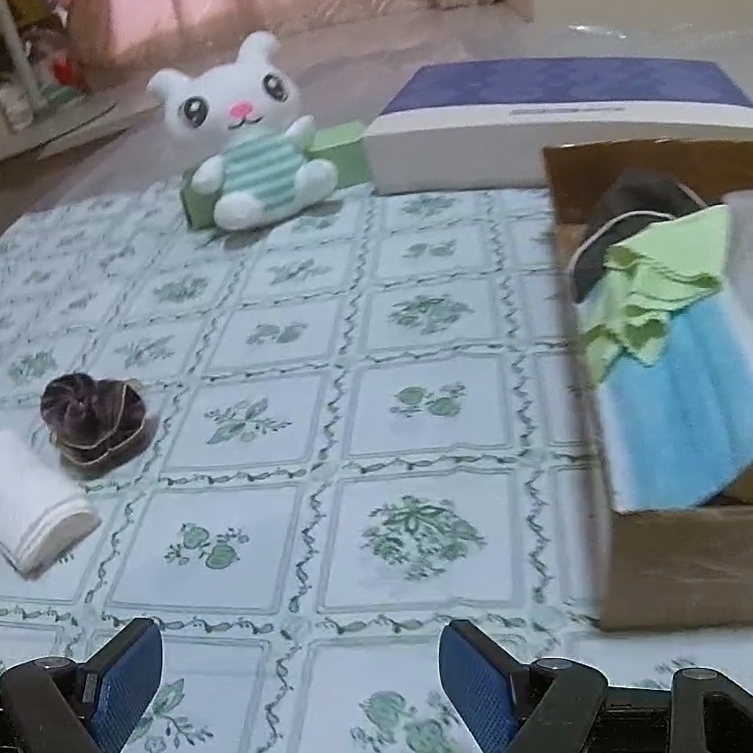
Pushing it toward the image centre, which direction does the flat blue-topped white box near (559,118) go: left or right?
left

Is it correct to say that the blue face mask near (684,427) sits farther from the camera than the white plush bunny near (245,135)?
no

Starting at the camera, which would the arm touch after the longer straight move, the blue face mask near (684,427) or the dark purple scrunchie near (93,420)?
the dark purple scrunchie

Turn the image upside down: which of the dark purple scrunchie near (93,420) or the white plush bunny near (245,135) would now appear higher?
the dark purple scrunchie

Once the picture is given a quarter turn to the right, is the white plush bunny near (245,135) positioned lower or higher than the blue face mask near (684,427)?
higher

